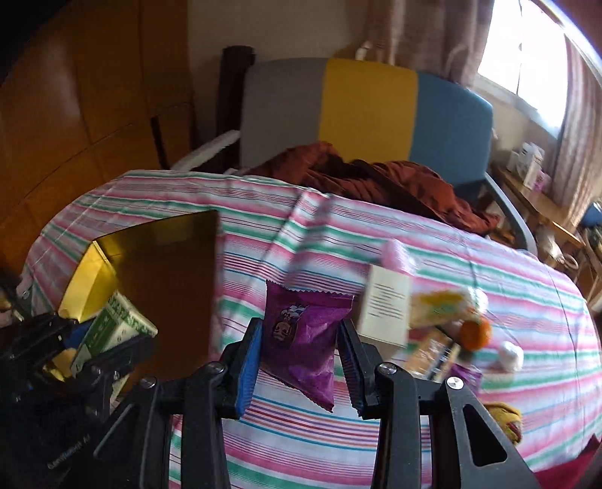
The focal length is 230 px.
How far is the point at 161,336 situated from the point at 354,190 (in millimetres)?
495

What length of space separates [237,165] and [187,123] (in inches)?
21.65

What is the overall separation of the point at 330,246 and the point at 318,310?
256 millimetres

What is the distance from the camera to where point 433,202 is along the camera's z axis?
49.8 cm

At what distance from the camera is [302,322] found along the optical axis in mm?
108

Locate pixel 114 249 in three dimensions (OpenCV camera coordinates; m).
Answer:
(-0.355, -0.027, 0.341)

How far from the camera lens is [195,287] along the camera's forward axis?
0.304 meters

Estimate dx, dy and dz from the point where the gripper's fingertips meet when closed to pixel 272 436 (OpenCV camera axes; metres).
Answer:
(-0.027, 0.129, 0.047)

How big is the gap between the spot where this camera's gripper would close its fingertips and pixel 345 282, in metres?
0.196

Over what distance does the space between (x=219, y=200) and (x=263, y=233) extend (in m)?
0.154

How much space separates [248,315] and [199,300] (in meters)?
0.074

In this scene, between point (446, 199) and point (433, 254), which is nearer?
point (433, 254)

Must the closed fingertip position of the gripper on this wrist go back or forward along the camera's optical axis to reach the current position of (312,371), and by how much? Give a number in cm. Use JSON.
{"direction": "back", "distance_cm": 2.7}

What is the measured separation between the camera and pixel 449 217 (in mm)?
486

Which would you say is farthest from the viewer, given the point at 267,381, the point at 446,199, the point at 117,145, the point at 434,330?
the point at 117,145

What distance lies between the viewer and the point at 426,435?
0.552 ft

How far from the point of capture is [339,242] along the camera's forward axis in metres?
0.369

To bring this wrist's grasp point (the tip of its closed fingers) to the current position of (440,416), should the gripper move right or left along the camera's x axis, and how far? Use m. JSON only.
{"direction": "right", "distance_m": 0.047}

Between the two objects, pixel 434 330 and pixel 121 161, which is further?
pixel 121 161

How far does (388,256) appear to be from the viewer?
31.6 centimetres

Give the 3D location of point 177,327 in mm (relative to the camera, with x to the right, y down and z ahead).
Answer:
(-157, 81, 261)

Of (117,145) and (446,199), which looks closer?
(446,199)

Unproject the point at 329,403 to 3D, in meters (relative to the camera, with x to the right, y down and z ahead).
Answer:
(0.015, 0.068, 0.098)

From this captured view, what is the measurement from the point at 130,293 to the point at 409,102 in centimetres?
104.1

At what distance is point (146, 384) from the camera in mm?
60

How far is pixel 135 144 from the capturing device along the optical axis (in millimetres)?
826

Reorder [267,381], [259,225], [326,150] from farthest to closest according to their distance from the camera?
[326,150] → [259,225] → [267,381]
